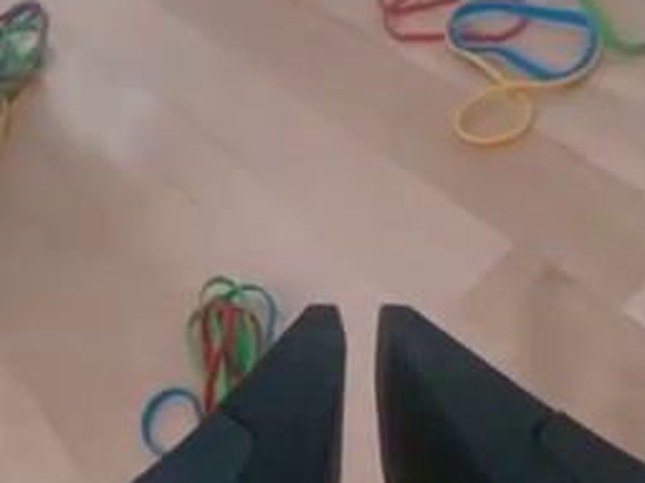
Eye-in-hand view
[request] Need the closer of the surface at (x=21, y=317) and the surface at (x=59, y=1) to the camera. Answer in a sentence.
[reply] The surface at (x=21, y=317) is closer.
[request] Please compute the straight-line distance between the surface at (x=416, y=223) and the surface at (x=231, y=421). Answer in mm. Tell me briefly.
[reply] Somewhere around 282 mm.
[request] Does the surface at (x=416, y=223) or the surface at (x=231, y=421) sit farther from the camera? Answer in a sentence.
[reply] I think the surface at (x=416, y=223).
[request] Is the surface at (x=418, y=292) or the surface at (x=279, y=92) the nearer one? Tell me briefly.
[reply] Looks like the surface at (x=418, y=292).
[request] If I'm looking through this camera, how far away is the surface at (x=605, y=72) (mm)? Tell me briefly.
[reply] Looks like 362 mm.
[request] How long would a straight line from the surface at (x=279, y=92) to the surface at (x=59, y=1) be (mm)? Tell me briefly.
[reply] Just about 207 mm.
